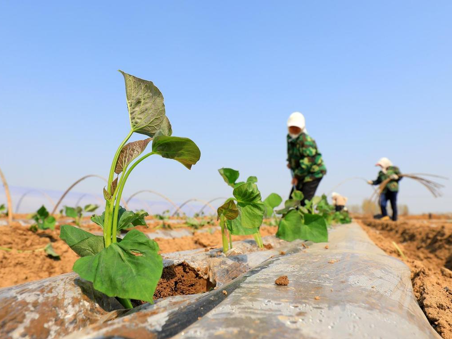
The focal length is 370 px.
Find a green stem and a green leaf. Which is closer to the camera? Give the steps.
Green stem: pixel (109, 191), depth ≈ 37.1 cm
Green leaf: pixel (124, 268), depth ≈ 31.3 cm
Depths: 31.3 < 37.1
Closer to the camera: green leaf
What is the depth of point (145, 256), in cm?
31.9
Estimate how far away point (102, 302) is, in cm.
34.3
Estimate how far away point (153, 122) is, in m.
0.385
